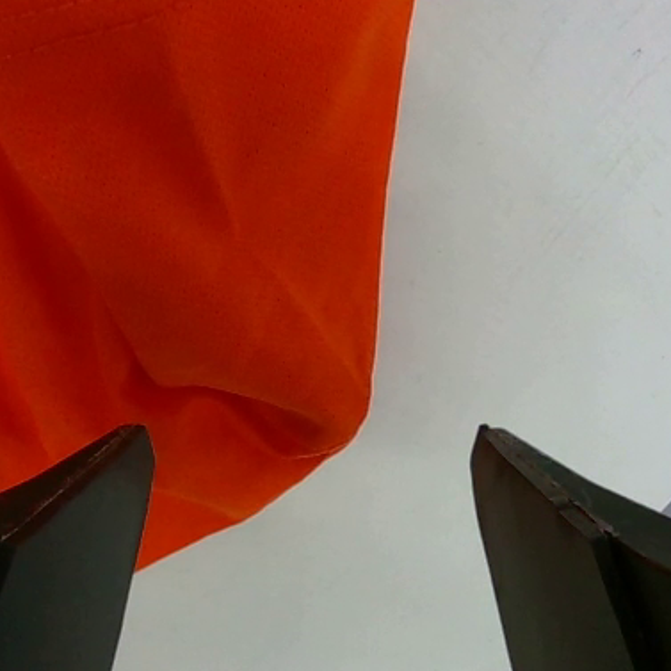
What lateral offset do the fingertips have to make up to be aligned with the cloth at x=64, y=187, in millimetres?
For the fingers to line up with the cloth at x=64, y=187, the hand should shift 54 millimetres left.
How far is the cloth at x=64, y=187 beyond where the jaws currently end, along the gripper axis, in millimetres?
In the gripper's forward direction, the gap from the tips to the cloth at x=64, y=187 measures 46 millimetres.
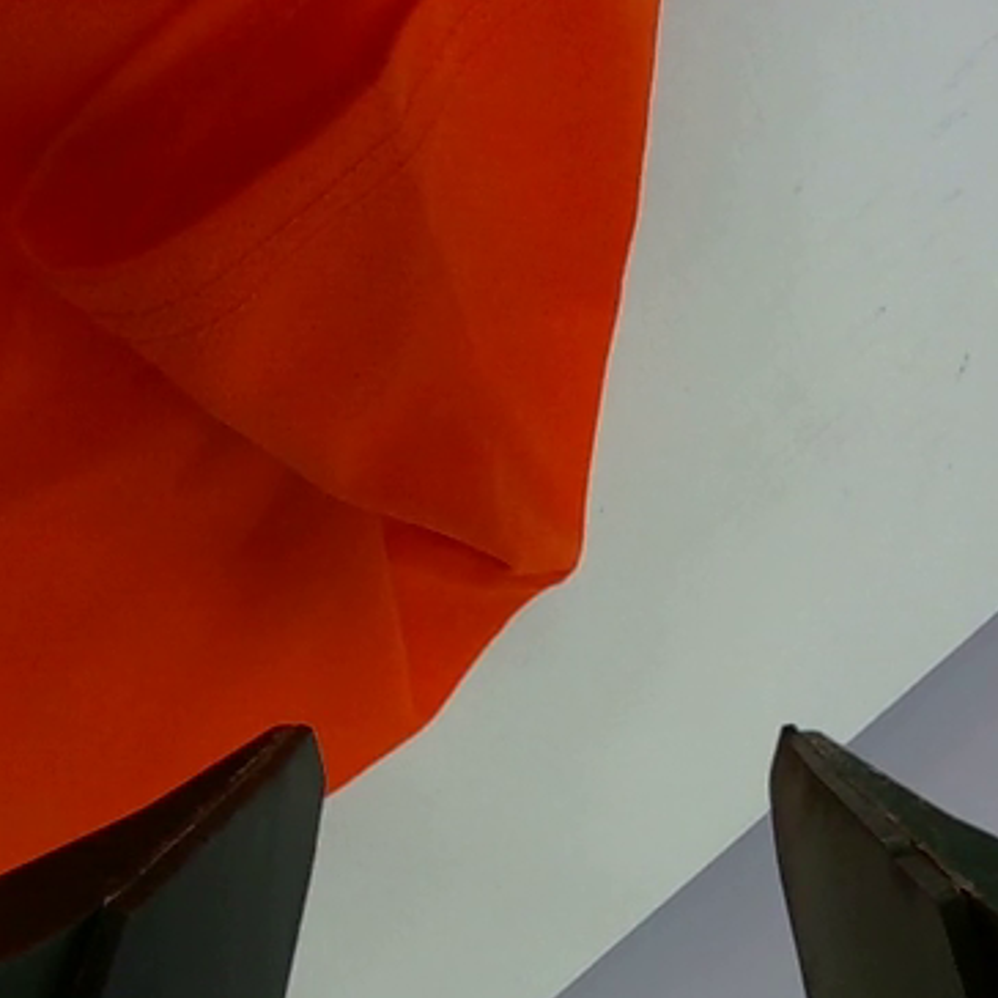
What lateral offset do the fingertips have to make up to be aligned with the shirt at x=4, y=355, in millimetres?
For the fingers to line up with the shirt at x=4, y=355, the hand should shift 73 millimetres left.
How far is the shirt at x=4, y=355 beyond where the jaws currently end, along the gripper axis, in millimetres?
In the gripper's forward direction, the gap from the tips to the shirt at x=4, y=355 measures 38 millimetres.
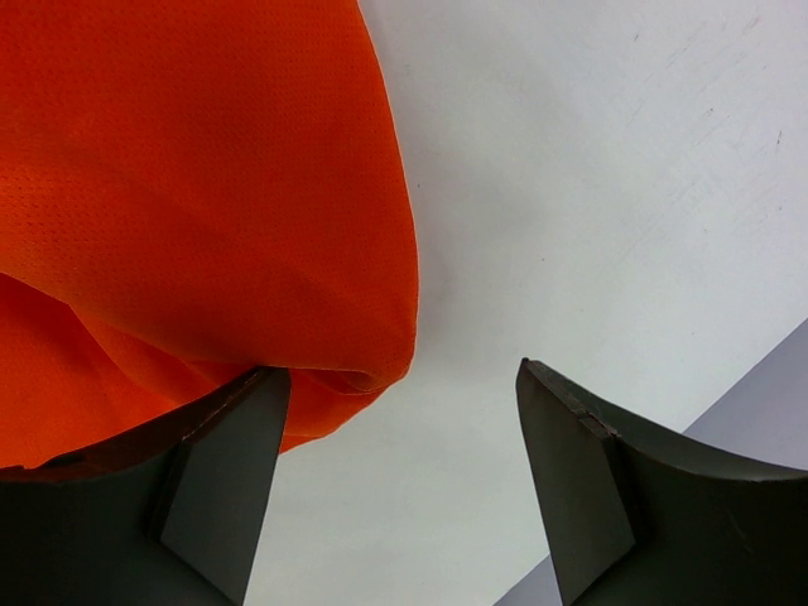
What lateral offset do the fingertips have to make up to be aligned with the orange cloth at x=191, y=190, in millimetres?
For the fingers to line up with the orange cloth at x=191, y=190, the hand should shift 48 millimetres left.
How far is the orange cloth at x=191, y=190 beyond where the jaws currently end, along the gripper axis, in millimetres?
In the gripper's forward direction, the gap from the tips to the orange cloth at x=191, y=190 measures 11 millimetres.
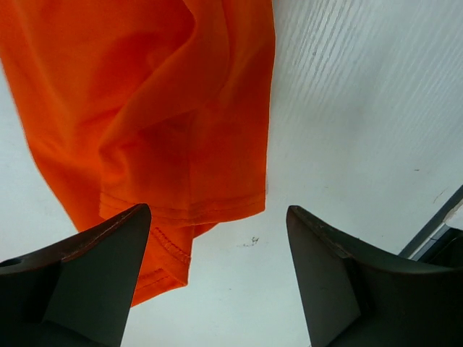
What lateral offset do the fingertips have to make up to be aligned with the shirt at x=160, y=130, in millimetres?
For the fingers to line up with the shirt at x=160, y=130, the hand should shift 35 millimetres left.
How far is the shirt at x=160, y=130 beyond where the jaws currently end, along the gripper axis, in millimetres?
In the gripper's forward direction, the gap from the tips to the shirt at x=160, y=130 measures 45 millimetres.
